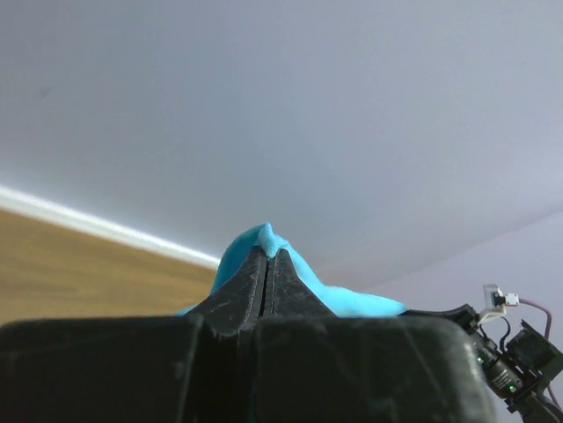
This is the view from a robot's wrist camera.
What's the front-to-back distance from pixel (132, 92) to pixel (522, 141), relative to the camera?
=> 253 mm.
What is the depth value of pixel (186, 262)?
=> 529 mm.
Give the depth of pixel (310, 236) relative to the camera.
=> 642 mm.
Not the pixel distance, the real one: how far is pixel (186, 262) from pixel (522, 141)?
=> 573 mm.
